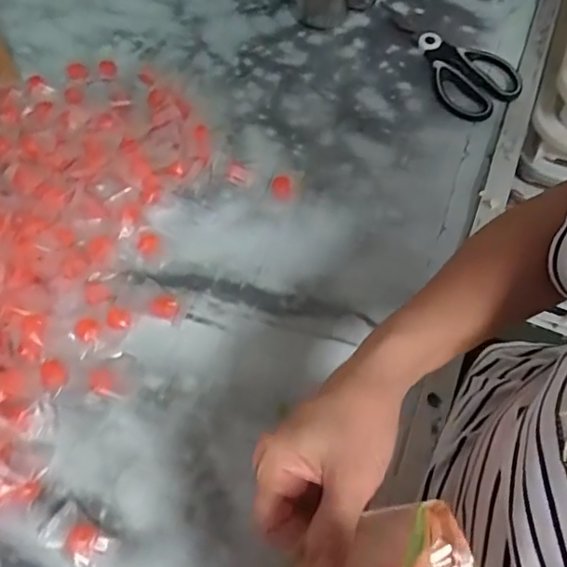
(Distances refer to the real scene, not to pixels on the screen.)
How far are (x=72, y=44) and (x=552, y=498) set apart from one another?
641 millimetres

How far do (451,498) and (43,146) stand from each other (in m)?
0.460

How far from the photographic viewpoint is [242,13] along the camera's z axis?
2.020 feet

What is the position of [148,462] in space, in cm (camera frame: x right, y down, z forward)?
(-10.6, 14.0, 41.9)

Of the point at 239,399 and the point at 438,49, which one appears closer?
the point at 239,399

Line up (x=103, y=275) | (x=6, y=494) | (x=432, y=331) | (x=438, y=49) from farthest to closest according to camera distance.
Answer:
(x=438, y=49), (x=103, y=275), (x=6, y=494), (x=432, y=331)

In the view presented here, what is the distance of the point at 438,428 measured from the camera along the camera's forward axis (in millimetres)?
423

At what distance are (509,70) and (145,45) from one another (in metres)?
0.409

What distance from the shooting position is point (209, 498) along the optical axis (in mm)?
408

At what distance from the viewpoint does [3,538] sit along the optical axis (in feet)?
1.286

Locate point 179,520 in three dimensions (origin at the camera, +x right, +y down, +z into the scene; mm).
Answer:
(-78, 178, 402)

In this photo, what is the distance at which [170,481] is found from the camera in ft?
1.354

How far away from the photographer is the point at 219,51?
592 mm

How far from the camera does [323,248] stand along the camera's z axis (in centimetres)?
48.7

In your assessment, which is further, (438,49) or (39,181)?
(438,49)

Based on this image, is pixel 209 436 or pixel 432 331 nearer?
pixel 432 331

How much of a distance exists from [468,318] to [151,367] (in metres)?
0.262

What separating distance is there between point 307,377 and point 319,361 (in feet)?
0.055

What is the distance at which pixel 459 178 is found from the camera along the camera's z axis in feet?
1.727

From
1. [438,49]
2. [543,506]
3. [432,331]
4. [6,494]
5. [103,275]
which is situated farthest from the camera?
[438,49]

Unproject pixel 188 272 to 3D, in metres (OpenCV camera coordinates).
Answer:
(-0.088, -0.011, 0.483)

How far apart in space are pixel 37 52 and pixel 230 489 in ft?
1.658

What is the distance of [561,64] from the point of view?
0.575 m
